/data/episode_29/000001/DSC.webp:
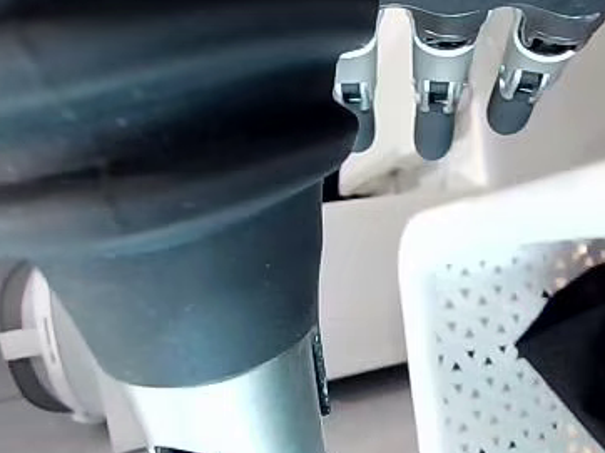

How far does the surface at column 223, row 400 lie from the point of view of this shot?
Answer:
0.07 m
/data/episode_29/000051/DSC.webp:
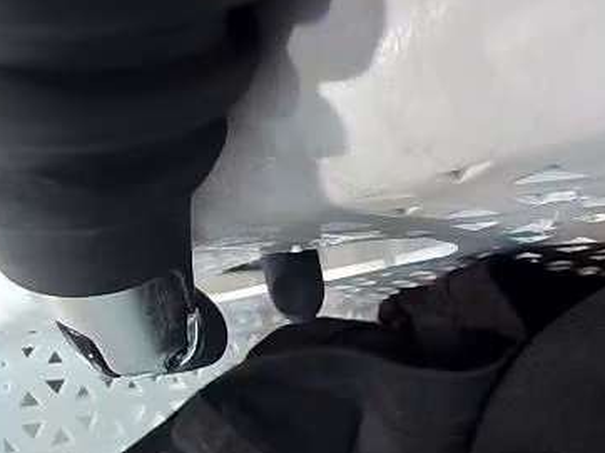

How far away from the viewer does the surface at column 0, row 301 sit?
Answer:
0.16 m
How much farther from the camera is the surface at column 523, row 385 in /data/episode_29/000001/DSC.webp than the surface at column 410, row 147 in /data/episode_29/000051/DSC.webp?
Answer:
0.14 m
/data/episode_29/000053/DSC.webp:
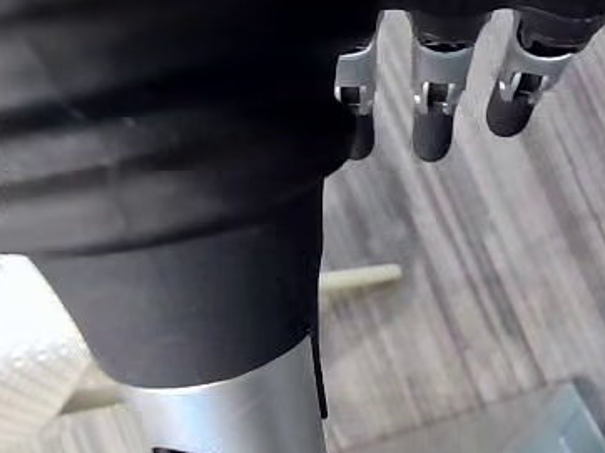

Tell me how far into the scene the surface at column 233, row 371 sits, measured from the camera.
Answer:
0.06 m
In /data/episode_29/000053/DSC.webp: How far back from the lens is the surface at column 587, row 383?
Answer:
0.58 m
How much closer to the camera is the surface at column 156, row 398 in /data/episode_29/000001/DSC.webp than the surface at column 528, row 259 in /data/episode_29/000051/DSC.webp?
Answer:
0.05 m
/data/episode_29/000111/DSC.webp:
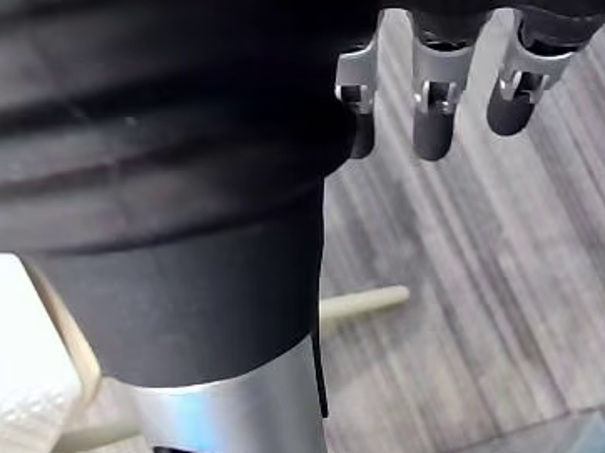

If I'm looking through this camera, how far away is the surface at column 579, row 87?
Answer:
0.55 m
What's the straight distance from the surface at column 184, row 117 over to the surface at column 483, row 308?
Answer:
0.64 m
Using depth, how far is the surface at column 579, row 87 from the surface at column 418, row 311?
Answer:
0.34 m
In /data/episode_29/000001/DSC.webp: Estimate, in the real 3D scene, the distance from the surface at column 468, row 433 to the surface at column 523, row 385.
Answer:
0.03 m
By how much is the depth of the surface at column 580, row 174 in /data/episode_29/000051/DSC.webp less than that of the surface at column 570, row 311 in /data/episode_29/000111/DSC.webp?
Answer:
0.49 m
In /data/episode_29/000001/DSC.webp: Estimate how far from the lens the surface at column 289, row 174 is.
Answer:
0.06 m
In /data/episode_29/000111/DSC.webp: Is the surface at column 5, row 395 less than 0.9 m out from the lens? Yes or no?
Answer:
Yes
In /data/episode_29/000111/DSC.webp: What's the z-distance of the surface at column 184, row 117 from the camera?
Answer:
0.05 m
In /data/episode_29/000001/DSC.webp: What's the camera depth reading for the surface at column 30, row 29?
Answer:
0.05 m
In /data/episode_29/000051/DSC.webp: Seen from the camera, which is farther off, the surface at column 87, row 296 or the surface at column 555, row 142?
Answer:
The surface at column 87, row 296
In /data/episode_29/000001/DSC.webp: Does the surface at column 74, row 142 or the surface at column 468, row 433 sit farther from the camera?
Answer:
The surface at column 468, row 433
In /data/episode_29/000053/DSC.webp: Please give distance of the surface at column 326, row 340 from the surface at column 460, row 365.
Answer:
0.25 m
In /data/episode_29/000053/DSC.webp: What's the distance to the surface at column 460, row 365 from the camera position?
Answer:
0.70 m
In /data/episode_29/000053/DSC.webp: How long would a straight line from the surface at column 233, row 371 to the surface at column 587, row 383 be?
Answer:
0.66 m
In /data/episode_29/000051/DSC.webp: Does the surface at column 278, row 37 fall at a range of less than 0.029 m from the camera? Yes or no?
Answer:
No
